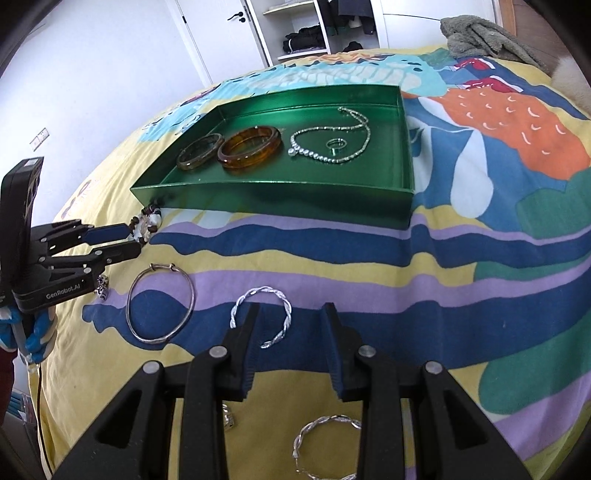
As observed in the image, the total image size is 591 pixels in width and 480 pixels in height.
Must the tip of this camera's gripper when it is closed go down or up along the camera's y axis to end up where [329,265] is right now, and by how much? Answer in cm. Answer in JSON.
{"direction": "up", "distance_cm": 2.6}

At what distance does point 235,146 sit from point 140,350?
0.240 meters

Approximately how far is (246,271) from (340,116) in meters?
0.223

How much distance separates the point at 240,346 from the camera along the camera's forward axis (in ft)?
0.267

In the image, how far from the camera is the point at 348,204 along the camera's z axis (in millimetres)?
137

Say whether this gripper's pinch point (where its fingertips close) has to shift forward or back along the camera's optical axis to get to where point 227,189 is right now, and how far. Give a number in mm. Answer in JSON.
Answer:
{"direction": "forward", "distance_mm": 37}

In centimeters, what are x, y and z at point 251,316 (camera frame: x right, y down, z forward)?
(-1.9, 3.2, 10.3)

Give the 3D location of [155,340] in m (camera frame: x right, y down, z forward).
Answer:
(-0.101, 0.068, 0.136)

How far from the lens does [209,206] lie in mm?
196

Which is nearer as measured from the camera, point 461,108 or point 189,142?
point 461,108

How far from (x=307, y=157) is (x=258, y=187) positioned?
0.078 m

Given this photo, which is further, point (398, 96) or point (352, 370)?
point (398, 96)

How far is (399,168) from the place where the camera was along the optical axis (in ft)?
0.546

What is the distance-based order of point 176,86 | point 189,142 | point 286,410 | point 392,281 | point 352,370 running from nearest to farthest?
point 352,370
point 286,410
point 392,281
point 189,142
point 176,86

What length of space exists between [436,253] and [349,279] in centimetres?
5.3

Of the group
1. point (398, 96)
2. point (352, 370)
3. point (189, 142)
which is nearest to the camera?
point (352, 370)

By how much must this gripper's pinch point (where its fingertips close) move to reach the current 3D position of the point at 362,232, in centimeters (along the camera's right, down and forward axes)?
(4.5, -4.7, 1.3)

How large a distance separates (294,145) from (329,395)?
0.217 meters

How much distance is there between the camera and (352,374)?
69mm

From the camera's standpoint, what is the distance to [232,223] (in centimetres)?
18.1

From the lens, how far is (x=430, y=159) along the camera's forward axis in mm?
150

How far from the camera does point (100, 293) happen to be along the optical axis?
18.4 cm

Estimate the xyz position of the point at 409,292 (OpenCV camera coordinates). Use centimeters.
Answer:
(6.1, 2.3, 10.5)

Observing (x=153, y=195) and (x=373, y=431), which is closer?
(x=373, y=431)

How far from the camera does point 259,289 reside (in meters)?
0.139

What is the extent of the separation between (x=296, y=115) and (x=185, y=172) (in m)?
0.170

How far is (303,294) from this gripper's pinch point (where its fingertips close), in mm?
11
